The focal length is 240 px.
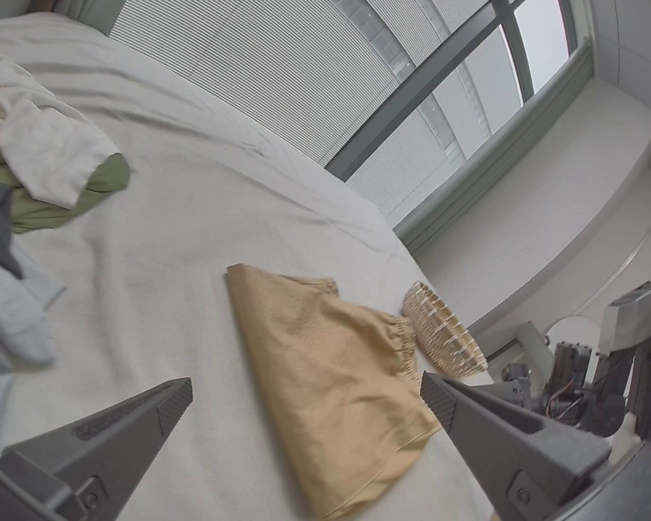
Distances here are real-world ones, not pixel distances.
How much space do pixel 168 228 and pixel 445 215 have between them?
6.366 ft

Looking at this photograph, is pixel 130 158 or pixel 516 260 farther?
pixel 516 260

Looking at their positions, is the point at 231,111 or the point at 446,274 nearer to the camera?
the point at 231,111

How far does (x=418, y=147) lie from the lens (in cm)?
143.7

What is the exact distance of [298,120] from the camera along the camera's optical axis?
1.16 meters

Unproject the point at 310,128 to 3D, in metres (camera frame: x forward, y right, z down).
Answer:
(1.216, -0.073, -0.715)

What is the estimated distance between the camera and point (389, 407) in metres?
0.23

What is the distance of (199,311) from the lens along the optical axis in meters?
0.21

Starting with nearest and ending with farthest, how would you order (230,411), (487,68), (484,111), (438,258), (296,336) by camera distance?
(230,411) < (296,336) < (487,68) < (484,111) < (438,258)

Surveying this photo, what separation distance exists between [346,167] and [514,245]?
140.3 centimetres

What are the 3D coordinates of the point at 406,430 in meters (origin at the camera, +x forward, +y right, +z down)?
(0.223, 0.090, 0.180)

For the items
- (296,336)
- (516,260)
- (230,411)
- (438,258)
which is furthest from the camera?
(438,258)

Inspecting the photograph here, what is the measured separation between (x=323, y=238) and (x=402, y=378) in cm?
32.7

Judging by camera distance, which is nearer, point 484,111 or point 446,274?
point 484,111

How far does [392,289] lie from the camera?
2.127ft

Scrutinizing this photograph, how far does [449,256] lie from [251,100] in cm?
177.7

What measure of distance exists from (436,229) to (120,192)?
200.1 cm

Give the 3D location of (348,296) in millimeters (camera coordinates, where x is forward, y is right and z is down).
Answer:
(433, 42, 64)

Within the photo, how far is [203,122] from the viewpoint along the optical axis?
1.642 ft

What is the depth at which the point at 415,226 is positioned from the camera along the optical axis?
1779 mm

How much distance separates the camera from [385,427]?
0.21 m

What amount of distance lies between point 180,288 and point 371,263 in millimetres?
533

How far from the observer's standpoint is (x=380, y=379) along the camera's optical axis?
0.27 metres
